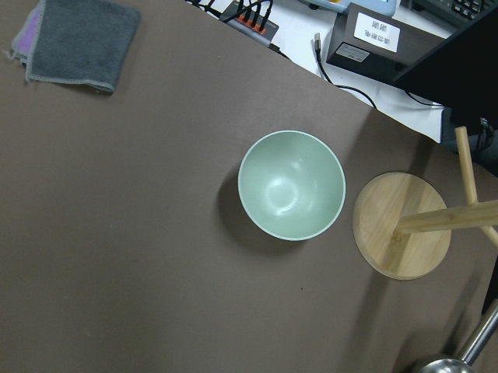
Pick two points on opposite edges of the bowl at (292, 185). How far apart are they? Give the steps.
Real size: about 13.3 cm
Edges: (291, 130), (291, 240)
Apparent size = 240 - 130 = 110 px
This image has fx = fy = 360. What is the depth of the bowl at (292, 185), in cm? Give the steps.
Distance from the camera = focal length * real size / apparent size = 360 * 13.3 / 110 = 43.5 cm
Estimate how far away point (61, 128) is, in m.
0.439
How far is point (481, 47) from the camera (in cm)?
40.8
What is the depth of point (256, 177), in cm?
45.7
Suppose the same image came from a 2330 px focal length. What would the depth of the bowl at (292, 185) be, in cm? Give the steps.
Distance from the camera = focal length * real size / apparent size = 2330 * 13.3 / 110 = 281.7 cm
